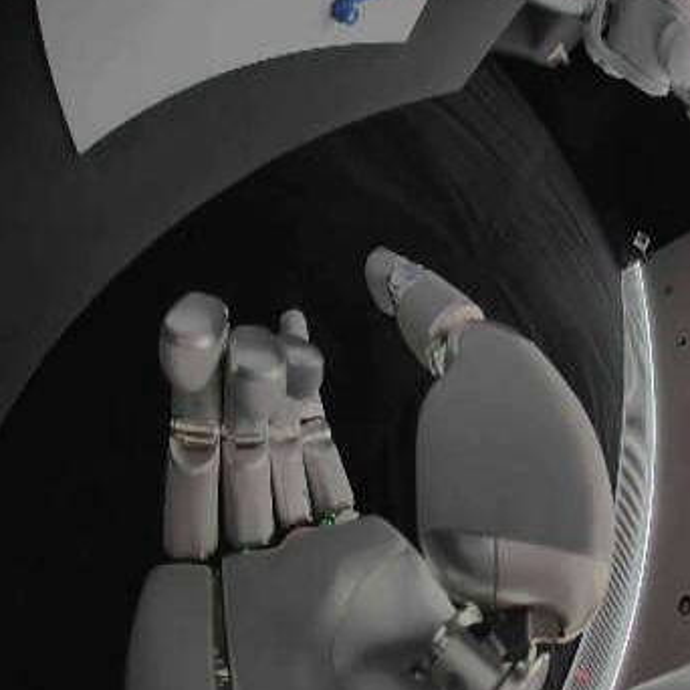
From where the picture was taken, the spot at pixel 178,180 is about 22.3 cm away.
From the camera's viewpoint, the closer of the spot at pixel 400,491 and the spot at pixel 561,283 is the spot at pixel 400,491.
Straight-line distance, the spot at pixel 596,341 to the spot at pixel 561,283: 41.2 cm.
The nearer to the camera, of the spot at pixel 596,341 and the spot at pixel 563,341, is the spot at pixel 563,341.
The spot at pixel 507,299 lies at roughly 89.7 cm from the camera.
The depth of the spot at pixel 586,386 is 99.2 cm.
